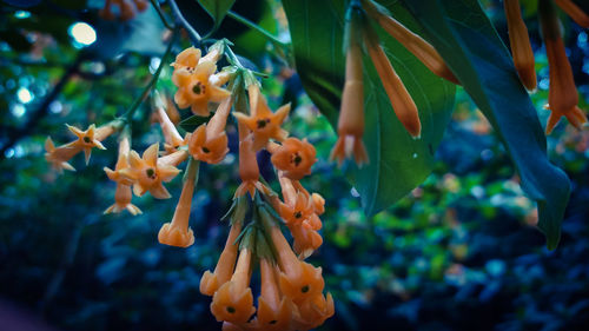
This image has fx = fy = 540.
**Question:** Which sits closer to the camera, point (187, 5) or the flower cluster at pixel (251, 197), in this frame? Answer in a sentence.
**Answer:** That would be the flower cluster at pixel (251, 197).

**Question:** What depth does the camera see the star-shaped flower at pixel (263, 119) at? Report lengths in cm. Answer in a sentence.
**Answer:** It's roughly 10.2 centimetres from the lens.

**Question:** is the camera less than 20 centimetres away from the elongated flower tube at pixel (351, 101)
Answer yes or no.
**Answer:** yes

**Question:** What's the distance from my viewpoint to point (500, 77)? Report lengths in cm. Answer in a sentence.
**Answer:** The depth is 10.9 centimetres.

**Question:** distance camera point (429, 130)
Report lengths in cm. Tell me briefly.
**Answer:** About 12.3 centimetres.

